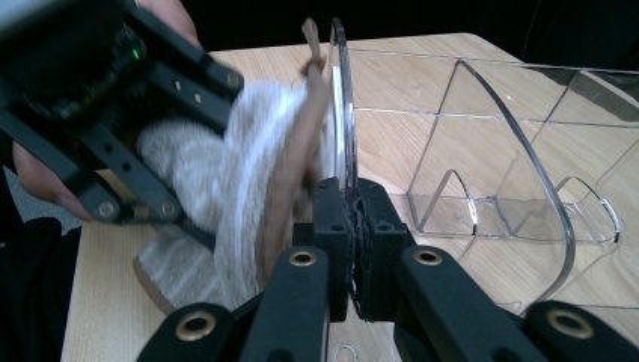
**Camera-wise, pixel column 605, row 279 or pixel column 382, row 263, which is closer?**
Pixel column 382, row 263 is closer.

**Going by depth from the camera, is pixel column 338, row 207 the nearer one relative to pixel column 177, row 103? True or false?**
true

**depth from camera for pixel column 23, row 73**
3.8 inches, roughly.

